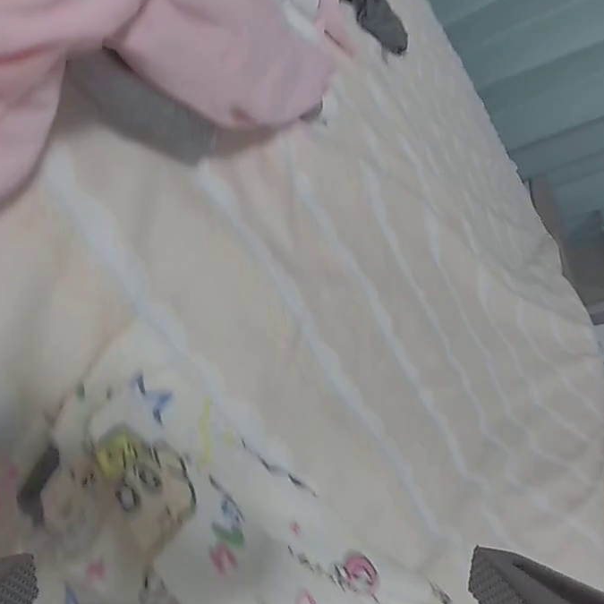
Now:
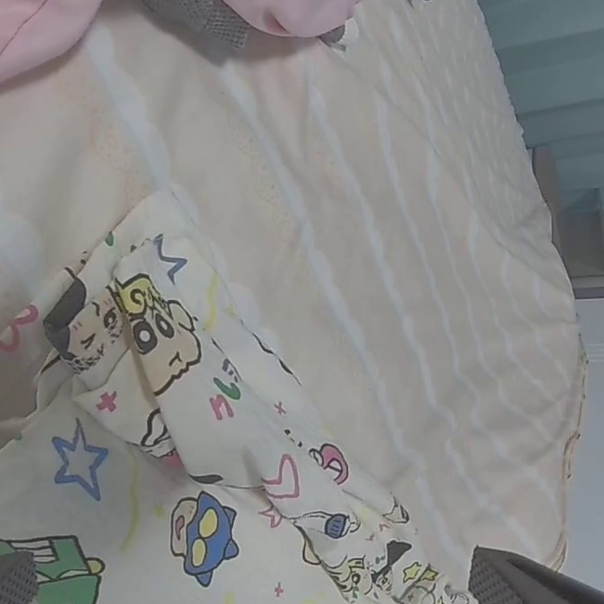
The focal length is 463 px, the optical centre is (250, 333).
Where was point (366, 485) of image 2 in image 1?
[399, 582]
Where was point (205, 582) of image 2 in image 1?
out of view
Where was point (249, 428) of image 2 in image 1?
[258, 569]
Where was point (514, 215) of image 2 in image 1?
[520, 254]
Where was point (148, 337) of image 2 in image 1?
[132, 499]
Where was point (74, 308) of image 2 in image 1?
[48, 475]
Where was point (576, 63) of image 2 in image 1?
[559, 89]
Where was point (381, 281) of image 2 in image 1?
[392, 359]
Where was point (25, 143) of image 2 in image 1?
out of view
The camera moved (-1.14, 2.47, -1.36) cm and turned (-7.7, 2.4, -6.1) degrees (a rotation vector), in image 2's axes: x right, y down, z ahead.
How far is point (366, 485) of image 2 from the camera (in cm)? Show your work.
In image 1: (399, 582)
Lens distortion: too large to triangulate
Estimated depth ≈ 27.8 cm
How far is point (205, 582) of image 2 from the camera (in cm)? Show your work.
In image 1: out of view, so can't triangulate
Estimated depth ≈ 20.2 cm
